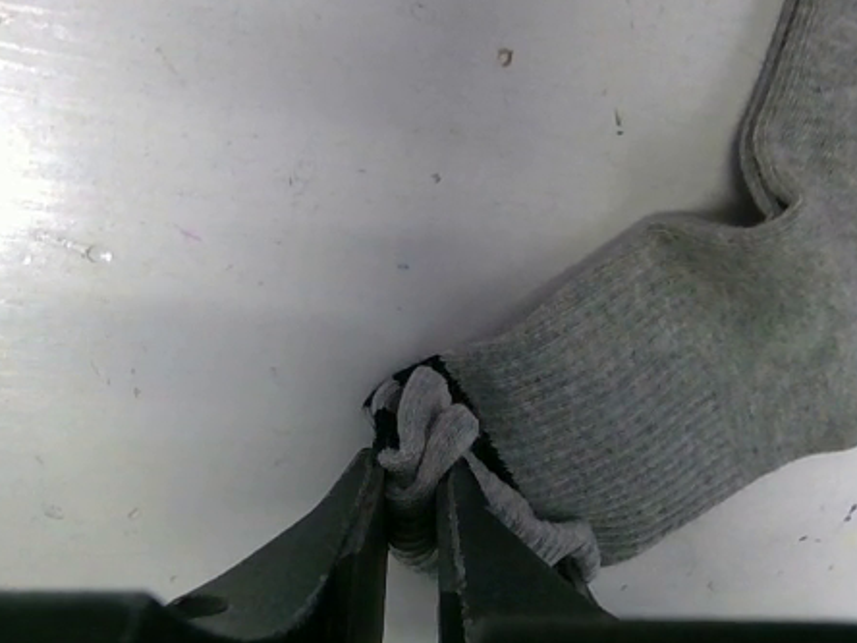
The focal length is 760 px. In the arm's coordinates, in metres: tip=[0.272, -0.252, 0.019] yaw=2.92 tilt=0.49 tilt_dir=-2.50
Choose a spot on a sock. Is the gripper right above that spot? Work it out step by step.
Sock: at (713, 354)
Spot straight below the gripper: (416, 469)
Offset right in the picture: about 0.066 m
Offset up in the picture: about 0.015 m
Picture right, in the arm's axes = (cos(yaw), sin(yaw)) = (cos(2.92), sin(2.92)) = (-0.976, 0.220)
Picture up, in the arm's axes = (-sin(yaw), cos(yaw)) = (-0.220, -0.976)
Move = offset right * picture right + offset up * picture up = 0.066 * (-0.976, 0.220) + 0.015 * (-0.220, -0.976) = (-0.068, 0.000) m
Target = tip + move = (0.272, -0.252) + (-0.068, 0.000) = (0.204, -0.252) m
Length of the move = sqrt((-0.068)^2 + 0.000^2) = 0.068 m
Lined up (within 0.02 m)? 0.068 >= 0.02, so no
